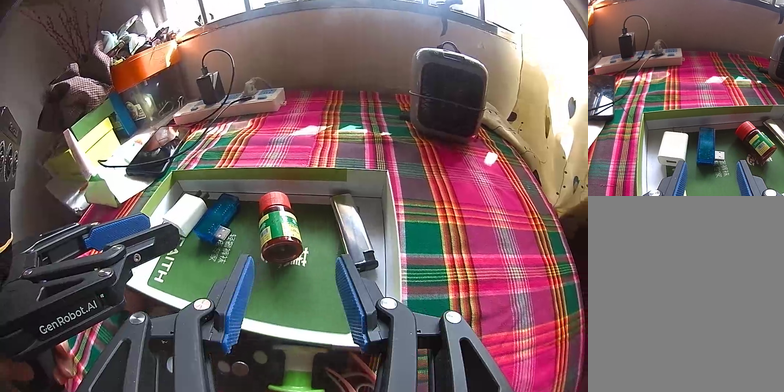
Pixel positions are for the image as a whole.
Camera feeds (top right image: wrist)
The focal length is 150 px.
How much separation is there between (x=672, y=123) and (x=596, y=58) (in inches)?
19.21

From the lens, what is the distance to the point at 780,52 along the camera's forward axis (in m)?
0.32

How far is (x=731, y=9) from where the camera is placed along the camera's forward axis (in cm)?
44.9

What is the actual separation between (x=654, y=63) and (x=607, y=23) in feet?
1.01

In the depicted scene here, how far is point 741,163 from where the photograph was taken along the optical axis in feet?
0.32

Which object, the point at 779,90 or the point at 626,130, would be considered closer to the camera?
the point at 626,130

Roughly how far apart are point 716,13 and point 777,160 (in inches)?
18.98

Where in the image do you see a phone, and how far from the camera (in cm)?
(596,98), 25.7 cm

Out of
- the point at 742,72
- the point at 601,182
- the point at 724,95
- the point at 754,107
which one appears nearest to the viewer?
the point at 601,182

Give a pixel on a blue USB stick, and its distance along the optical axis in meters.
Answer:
(705, 146), 0.180 meters

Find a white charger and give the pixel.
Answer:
(672,149)

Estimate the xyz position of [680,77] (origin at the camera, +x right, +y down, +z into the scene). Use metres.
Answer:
(-0.013, -0.047, 0.351)

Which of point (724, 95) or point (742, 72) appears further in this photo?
point (742, 72)

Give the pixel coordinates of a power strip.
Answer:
(653, 62)

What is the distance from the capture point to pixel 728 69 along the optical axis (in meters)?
0.40

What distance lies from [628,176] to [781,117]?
0.27 metres

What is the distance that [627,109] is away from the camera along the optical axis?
0.852 ft

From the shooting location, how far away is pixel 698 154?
0.17 metres

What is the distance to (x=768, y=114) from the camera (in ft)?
0.75

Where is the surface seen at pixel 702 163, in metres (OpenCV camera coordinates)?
(0.019, 0.077, 0.168)

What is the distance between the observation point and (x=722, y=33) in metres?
0.50

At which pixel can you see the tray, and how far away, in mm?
(642, 145), 173 mm
